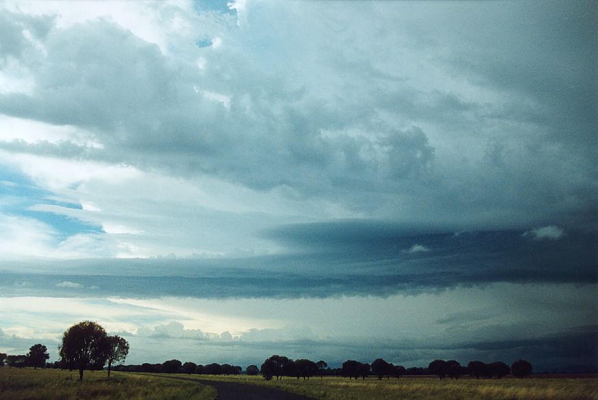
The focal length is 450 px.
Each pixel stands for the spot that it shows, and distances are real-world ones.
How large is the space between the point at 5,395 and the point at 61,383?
2136 cm

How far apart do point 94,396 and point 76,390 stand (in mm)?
4085

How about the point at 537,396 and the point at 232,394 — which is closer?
the point at 537,396

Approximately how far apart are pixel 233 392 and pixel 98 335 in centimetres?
3687

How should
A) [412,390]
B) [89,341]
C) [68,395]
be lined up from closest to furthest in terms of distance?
[68,395], [412,390], [89,341]

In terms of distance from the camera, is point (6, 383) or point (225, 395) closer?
point (6, 383)

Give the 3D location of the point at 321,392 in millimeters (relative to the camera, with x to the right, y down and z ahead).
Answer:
(2694, 22938, 53906)

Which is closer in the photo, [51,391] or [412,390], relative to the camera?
[51,391]

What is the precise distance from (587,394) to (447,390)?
628 inches

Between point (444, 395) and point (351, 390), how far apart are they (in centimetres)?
1460

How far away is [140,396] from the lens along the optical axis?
3975 cm

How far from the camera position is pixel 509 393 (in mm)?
42344

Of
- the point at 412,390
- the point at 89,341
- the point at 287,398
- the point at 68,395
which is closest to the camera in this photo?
the point at 68,395

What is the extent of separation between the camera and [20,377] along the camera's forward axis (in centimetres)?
5481

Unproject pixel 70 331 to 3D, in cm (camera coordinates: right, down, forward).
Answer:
(-3795, 2199, 7525)

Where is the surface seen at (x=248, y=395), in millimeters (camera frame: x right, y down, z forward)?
(-5316, 20545, 47438)

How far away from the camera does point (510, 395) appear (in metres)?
40.8

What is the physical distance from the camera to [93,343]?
251ft

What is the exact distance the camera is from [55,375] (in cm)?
7588

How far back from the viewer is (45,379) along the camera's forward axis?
55.9 meters

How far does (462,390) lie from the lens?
5153 centimetres

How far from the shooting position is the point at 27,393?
32.9m

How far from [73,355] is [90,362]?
4190mm
